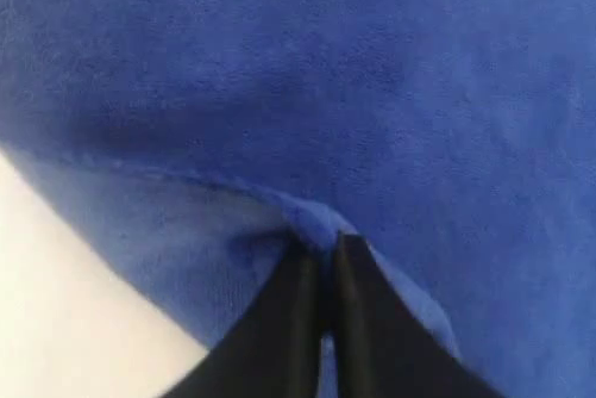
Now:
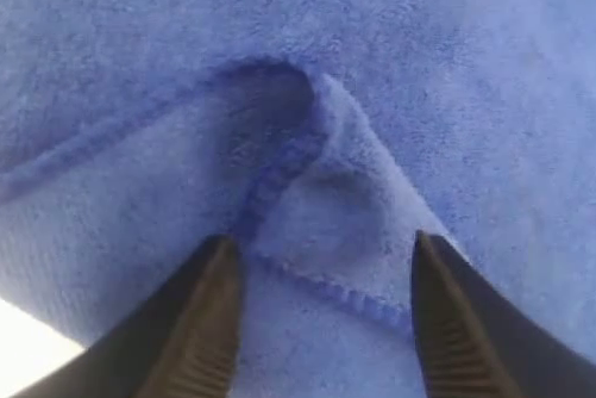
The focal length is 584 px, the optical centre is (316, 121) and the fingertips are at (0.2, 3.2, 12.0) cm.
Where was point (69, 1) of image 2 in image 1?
[110, 7]
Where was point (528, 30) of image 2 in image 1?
[459, 77]
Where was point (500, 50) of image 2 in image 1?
[434, 90]
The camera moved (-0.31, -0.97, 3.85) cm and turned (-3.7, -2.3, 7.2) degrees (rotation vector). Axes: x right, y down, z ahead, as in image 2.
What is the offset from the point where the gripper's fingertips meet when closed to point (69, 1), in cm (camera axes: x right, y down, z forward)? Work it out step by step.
Match in image 1: (110, 7)
Lens distortion: small
With the camera's turn undone = (110, 7) rotated by (3.7, 2.3, -7.2) degrees = (118, -5)
Shift in x = 118 - 69 = 49 px
Pixels from centre = 118 - 316 = -198 px
Depth = (focal length · move right - pixels from centre · move ahead) / shift = (584 · (-0.31) - (-198) · 3.85) / 49 = (-181.04 - (-762.3)) / 49 = 581.26 / 49 = 11.9 cm
Right of the camera = (x - centre x) · depth / focal length = (69 - 316) · 11.9 / 584 = -5.0 cm
Down from the camera = (y - centre y) · depth / focal length = (1 - 121) · 11.9 / 584 = -2.4 cm
Offset = (right, down, depth) - fingertips = (-5.0, -2.4, 11.9) - (0.2, 3.2, 12.0) = (-5.2, -5.6, -0.1) cm
Between the fingers? no
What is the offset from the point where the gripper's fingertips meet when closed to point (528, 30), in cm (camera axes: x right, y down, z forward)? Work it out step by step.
Match in image 1: (459, 77)
Lens distortion: small
With the camera's turn undone = (459, 77) rotated by (3.7, 2.3, -7.2) degrees = (476, 19)
Shift in x = 476 - 528 = -52 px
Pixels from centre = 476 - 316 = 160 px
Depth = (focal length · move right - pixels from centre · move ahead) / shift = (584 · (-0.31) - 160 · 3.85) / (-52) = (-181.04 - 616) / (-52) = -797.04 / (-52) = 15.3 cm
Right of the camera = (x - centre x) · depth / focal length = (528 - 316) · 15.3 / 584 = 5.6 cm
Down from the camera = (y - centre y) · depth / focal length = (30 - 121) · 15.3 / 584 = -2.4 cm
Offset = (right, down, depth) - fingertips = (5.6, -2.4, 15.3) - (0.2, 3.2, 12.0) = (5.4, -5.6, 3.3) cm
Between the fingers? no
